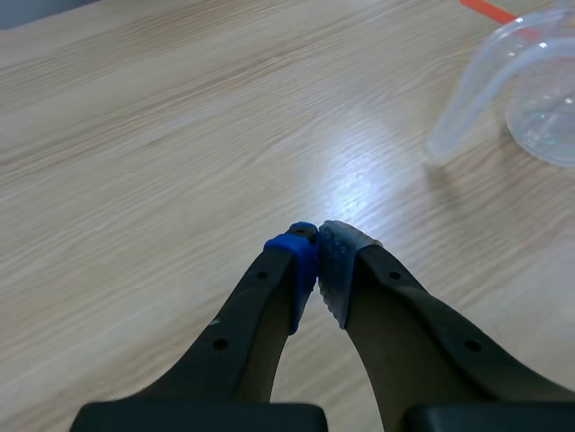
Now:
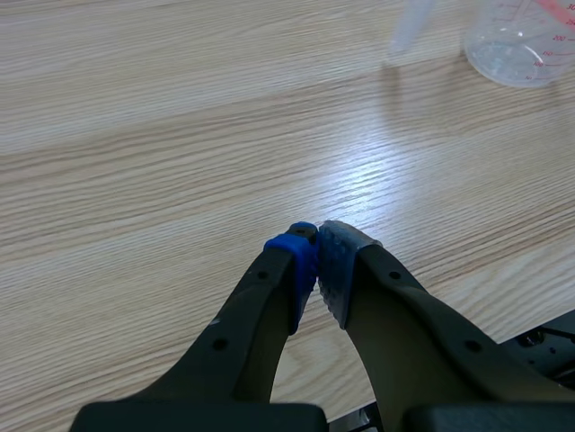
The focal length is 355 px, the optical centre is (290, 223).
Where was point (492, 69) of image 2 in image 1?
[553, 154]
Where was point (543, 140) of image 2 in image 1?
out of view
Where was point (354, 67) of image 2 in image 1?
[395, 179]
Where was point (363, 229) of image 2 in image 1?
hidden
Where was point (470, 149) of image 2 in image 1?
[563, 263]
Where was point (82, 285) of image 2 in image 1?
out of view
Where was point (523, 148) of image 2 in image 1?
out of view
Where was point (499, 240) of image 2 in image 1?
out of view
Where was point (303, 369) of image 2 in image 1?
out of view
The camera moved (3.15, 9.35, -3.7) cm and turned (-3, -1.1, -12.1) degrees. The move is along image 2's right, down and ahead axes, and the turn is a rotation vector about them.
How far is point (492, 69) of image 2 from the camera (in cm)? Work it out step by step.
Same point in image 1: (553, 154)
Lens distortion: small
With the camera's turn undone = (553, 154) rotated by (3, 1.1, 12.1) degrees = (577, 192)
Disparity in y = 192 - 69 = 123 px
Pixels from centre = 192 - 223 = -31 px
Depth = (focal length × move down - pixels from centre × move ahead) / disparity = (355 × 9.35 - (-31) × (-3.7)) / 123 = (3319.25 - 114.7) / 123 = 3204.55 / 123 = 26.1 cm
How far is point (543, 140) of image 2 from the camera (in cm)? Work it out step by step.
Same point in image 1: out of view, so can't triangulate
Estimated depth ≈ 24.0 cm
